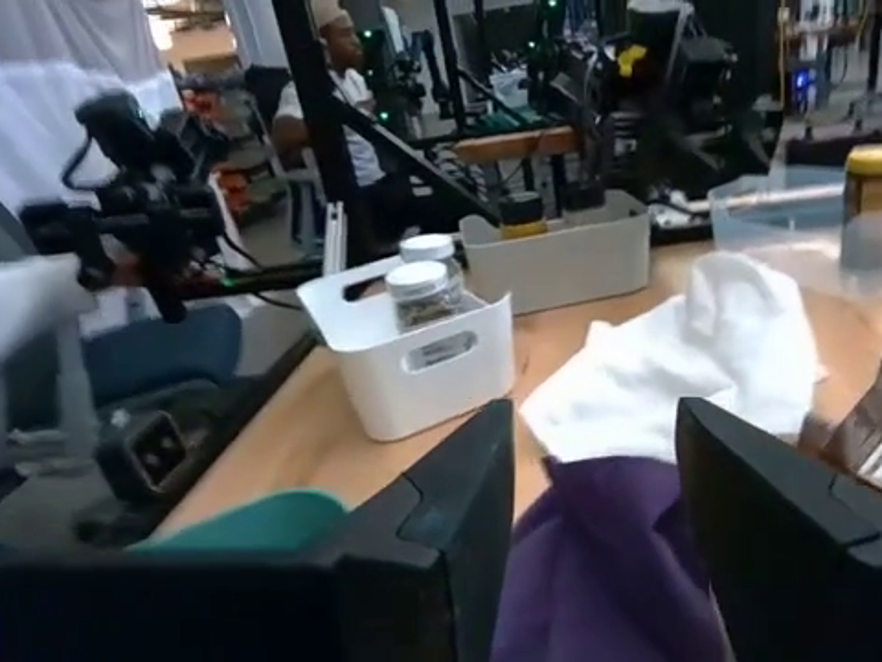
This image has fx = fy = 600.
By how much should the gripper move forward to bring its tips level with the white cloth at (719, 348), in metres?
About 0.303 metres
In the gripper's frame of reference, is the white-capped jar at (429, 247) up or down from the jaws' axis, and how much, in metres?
Down by 0.056 metres
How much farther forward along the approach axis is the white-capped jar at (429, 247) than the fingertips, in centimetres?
About 40.1 centimetres
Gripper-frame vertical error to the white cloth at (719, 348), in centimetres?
Down by 10.7 centimetres
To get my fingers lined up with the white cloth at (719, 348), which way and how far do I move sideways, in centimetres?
Right by 12.5 centimetres
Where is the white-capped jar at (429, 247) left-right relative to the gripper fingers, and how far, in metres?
Left by 0.097 metres
